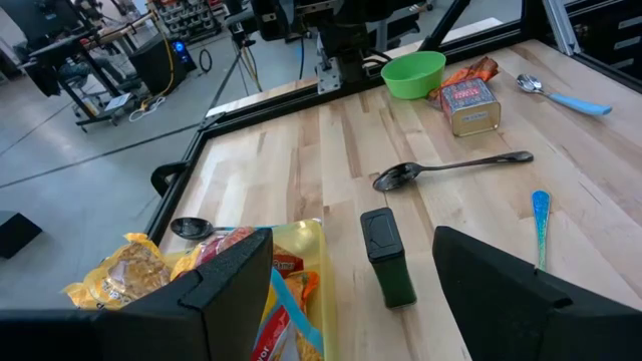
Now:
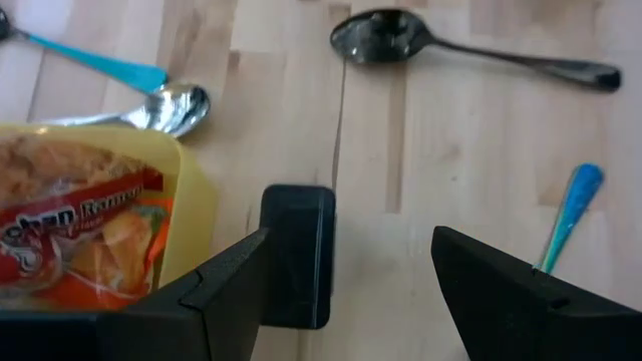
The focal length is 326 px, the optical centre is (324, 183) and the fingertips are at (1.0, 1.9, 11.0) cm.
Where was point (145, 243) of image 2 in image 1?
[301, 289]
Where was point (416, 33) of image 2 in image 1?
[416, 170]
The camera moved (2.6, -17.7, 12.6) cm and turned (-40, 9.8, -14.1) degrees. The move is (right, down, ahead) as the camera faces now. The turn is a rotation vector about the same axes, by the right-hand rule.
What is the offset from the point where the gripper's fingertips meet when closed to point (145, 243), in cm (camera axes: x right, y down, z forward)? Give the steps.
Same point in image 1: (301, 289)
Lens distortion: small
Without the rotation = (301, 289) rotated by (40, -9.8, 14.1) degrees = (243, 35)
Shift in y = 35 − 243 = -208 px
Pixels from centre = 35 − 183 = -148 px
Depth = (focal length × move down − pixels from centre × move ahead) ÷ shift = (326 × (-17.7) − (-148) × 12.6) ÷ (-208) = (-5770.2 − (-1864.8)) ÷ (-208) = -3905.4 ÷ (-208) = 18.8 cm
Right of the camera = (x − centre x) × depth ÷ focal length = (145 − 324) × 18.8 ÷ 326 = -10.3 cm
Down from the camera = (y − centre y) × depth ÷ focal length = (243 − 183) × 18.8 ÷ 326 = 3.5 cm
From the fingertips = (right, down, depth) − fingertips = (-10.3, 3.5, 18.8) − (1.0, 1.9, 11.0) = (-11.3, 1.6, 7.8) cm
Is that point where the fingertips would close? no
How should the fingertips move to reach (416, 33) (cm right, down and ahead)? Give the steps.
Same point in image 1: (416, 170)
Lens distortion: small
Without the rotation = (416, 170) rotated by (40, -9.8, 14.1) degrees = (409, -77)
Shift in y = -77 − 33 = -110 px
Pixels from centre = -77 − 183 = -260 px
Depth = (focal length × move down − pixels from centre × move ahead) ÷ shift = (326 × (-17.7) − (-260) × 12.6) ÷ (-110) = (-5770.2 − (-3276)) ÷ (-110) = -2494.2 ÷ (-110) = 22.7 cm
Right of the camera ≈ 6.5 cm
Down from the camera ≈ -10.5 cm
From the fingertips = (right, down, depth) − fingertips = (6.5, -10.5, 22.7) − (1.0, 1.9, 11.0) = (5.5, -12.4, 11.7) cm
Is that point where the fingertips would close? no
